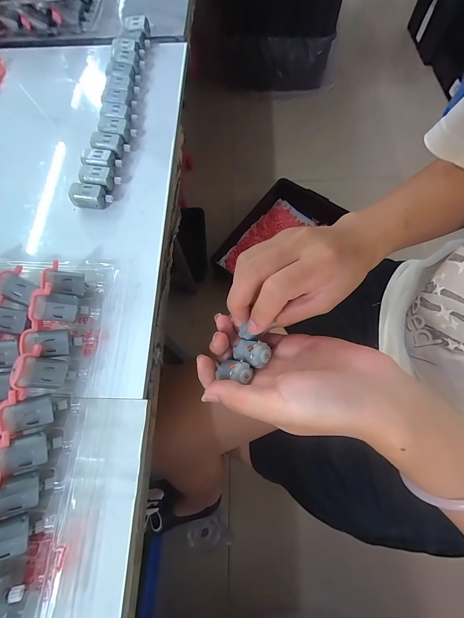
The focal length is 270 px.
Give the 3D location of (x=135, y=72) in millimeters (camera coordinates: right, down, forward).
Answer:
(-102, -252, 286)

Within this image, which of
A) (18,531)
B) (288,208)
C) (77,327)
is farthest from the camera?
(288,208)

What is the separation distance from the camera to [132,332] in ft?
0.675

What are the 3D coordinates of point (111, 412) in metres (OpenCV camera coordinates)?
(-0.083, 0.071, 0.185)

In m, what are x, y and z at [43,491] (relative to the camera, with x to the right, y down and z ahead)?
(-0.116, 0.112, 0.166)

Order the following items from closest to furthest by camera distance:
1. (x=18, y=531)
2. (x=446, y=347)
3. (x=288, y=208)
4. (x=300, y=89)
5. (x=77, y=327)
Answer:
(x=18, y=531) < (x=77, y=327) < (x=446, y=347) < (x=288, y=208) < (x=300, y=89)

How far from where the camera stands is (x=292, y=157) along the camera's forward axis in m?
1.743

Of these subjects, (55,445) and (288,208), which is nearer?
(55,445)

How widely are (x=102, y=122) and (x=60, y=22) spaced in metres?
0.192

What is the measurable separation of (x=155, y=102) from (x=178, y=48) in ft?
0.313

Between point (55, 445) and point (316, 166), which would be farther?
point (316, 166)

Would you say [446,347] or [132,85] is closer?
[446,347]

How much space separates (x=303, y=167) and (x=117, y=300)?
1937 millimetres

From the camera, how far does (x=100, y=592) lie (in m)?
0.154

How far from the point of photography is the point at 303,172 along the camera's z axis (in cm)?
183.1

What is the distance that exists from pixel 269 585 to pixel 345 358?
1054 mm

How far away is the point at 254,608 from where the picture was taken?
772mm

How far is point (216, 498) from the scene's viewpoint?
0.614 metres

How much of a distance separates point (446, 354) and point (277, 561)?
1032 mm

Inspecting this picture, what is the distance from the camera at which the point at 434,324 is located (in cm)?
23.9

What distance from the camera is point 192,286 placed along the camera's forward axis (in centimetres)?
104.4

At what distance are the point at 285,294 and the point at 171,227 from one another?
144 millimetres

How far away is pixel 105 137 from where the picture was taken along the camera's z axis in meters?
0.247
